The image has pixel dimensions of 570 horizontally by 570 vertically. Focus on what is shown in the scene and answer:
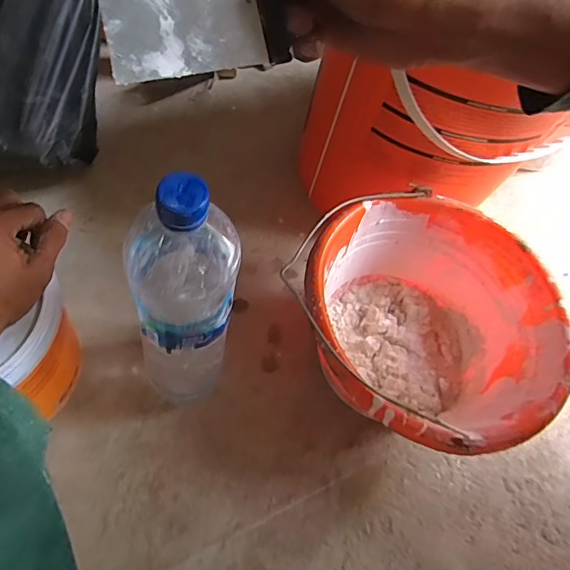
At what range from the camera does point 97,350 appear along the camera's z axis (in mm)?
536

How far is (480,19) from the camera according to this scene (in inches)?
9.97

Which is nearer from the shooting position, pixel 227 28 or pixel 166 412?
pixel 227 28

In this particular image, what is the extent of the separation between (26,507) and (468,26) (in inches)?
14.04

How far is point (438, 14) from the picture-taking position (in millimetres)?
249

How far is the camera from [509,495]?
56.7 centimetres

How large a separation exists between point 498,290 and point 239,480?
33.6 cm

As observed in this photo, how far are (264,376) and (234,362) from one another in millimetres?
38

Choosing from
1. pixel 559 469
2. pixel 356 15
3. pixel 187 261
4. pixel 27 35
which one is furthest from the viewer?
pixel 559 469

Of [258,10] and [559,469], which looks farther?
[559,469]

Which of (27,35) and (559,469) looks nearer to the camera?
(27,35)

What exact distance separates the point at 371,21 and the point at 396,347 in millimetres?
393

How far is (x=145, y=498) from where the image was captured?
49.0cm

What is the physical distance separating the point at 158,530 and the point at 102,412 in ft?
0.411

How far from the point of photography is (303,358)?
1.924 ft

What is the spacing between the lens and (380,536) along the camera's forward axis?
521mm

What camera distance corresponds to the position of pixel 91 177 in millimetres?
629

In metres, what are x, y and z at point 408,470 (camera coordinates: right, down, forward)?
(0.124, 0.189, 0.554)

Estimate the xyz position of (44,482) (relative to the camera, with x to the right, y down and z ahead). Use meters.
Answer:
(-0.151, 0.120, 0.295)

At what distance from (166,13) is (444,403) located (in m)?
0.479

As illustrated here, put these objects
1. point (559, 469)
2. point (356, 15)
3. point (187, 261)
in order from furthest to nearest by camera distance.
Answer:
point (559, 469)
point (187, 261)
point (356, 15)

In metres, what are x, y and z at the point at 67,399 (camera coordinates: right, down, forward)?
(-0.234, 0.118, 0.499)

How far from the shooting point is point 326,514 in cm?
51.7
